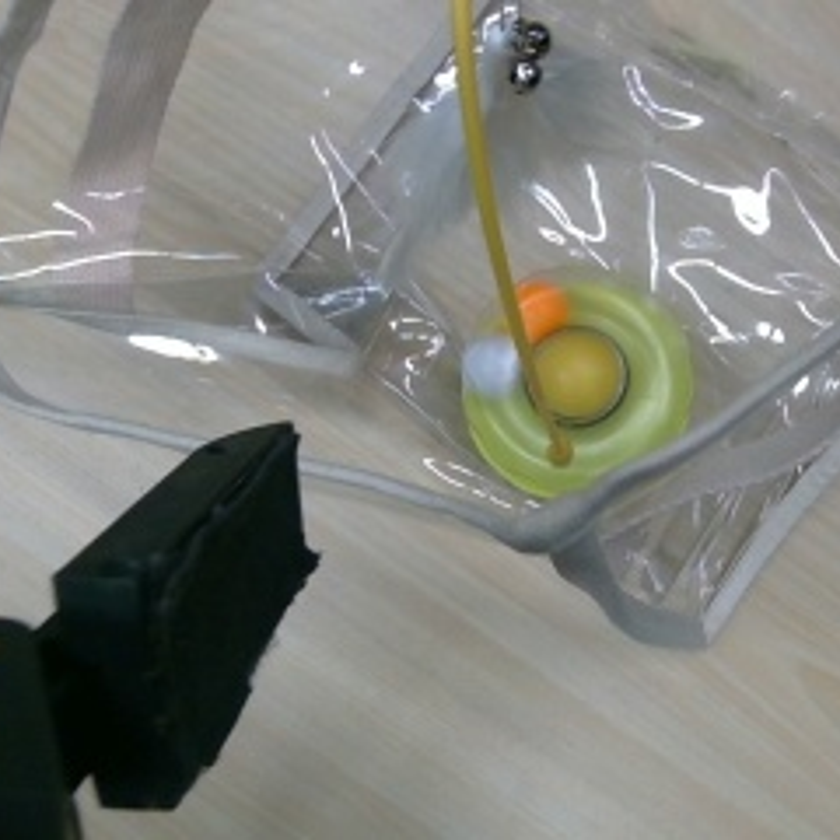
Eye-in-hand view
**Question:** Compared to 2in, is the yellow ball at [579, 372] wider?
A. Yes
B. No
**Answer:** B. No

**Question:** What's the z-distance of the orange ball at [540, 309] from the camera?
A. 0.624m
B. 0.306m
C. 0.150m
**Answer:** B. 0.306m

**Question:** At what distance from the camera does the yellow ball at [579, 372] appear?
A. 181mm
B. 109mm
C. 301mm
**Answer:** C. 301mm

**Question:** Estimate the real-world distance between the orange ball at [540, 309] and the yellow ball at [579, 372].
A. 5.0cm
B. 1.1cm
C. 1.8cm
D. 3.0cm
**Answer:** D. 3.0cm

